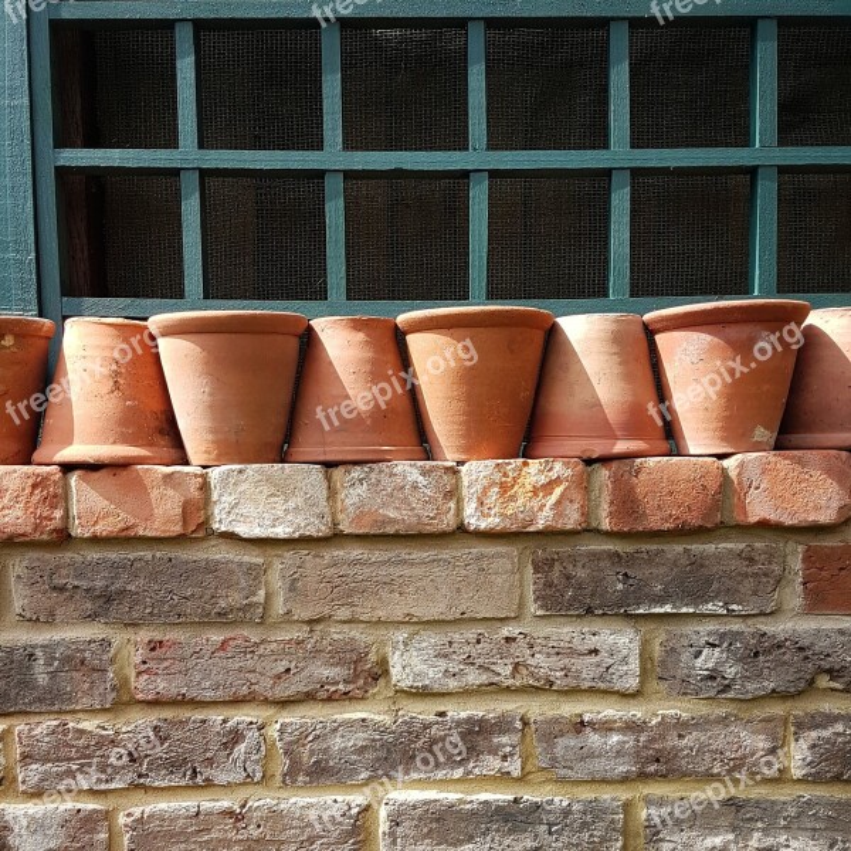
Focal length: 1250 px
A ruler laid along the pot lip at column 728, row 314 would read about 14 centimetres.
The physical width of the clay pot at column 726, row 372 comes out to 14 centimetres.
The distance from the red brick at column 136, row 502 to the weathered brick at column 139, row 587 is 7 centimetres.
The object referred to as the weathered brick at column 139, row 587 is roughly 21 centimetres long.
